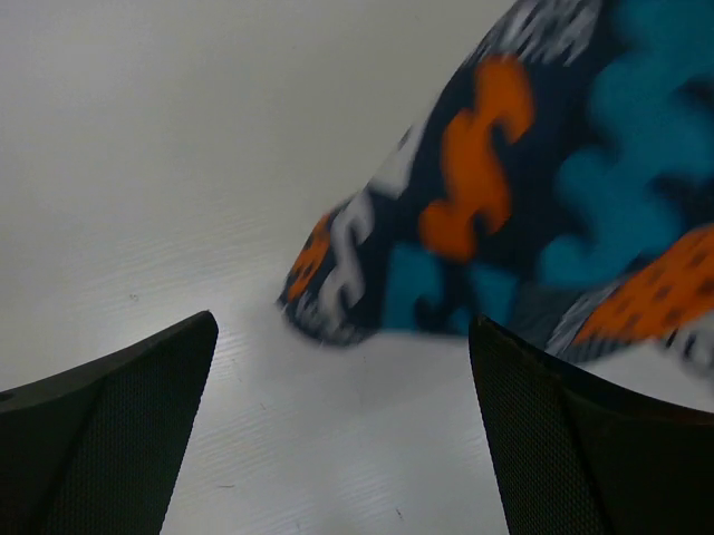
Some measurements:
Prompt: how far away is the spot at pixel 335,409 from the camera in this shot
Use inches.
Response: 14.5 inches

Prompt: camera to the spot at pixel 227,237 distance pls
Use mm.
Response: 369 millimeters

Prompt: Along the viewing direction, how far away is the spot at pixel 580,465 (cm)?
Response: 7.3 centimeters

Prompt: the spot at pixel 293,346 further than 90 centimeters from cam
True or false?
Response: False

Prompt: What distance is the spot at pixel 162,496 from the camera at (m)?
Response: 0.108 meters

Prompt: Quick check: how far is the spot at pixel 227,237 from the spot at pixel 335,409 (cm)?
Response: 17.1 centimeters

